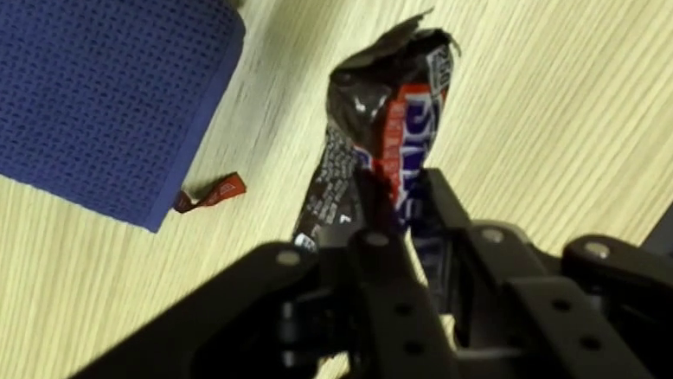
I need to know: is the crumpled dark brown wrapper seen at (365, 99) nearer the camera than the folded dark blue cloth seen at (71, 36) is? (yes/no) Answer: yes
Pick the nearer of the table seen at (556, 56) and the spot at (348, 254). Answer: The spot at (348, 254), by the look of it.
Measure how far the spot at (394, 73) and the folded dark blue cloth seen at (71, 36) are from each other. Answer: My estimate is 0.159 m.
